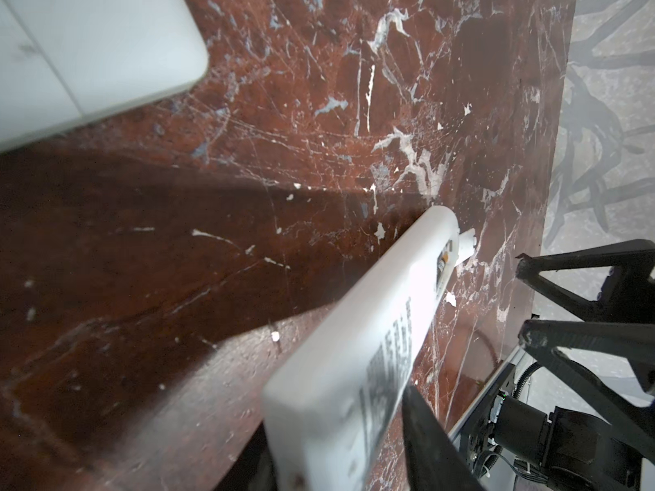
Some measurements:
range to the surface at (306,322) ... 14.0 cm.
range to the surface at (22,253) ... 7.5 cm.
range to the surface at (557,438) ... 30.8 cm.
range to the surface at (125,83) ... 7.1 cm.
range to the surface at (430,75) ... 18.2 cm.
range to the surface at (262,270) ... 12.0 cm.
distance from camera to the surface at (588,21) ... 48.2 cm.
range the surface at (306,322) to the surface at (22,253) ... 9.8 cm.
